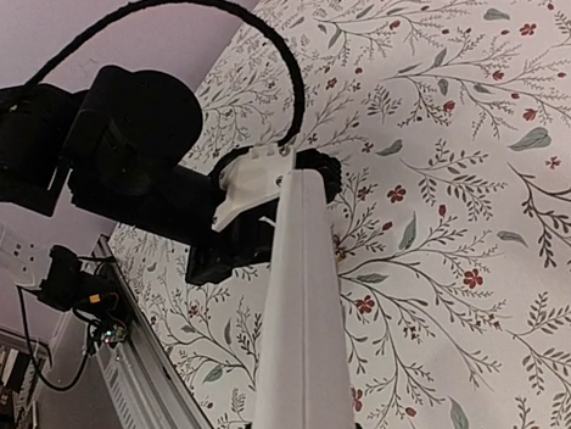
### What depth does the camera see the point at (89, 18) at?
67.4 cm.

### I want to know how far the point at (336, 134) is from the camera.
43.0 cm.

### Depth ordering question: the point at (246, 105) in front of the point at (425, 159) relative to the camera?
No.

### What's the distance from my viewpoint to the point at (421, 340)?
26.9 cm.

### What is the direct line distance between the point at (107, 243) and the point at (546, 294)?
76.3 cm.

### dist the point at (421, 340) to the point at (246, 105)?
44.1 cm.

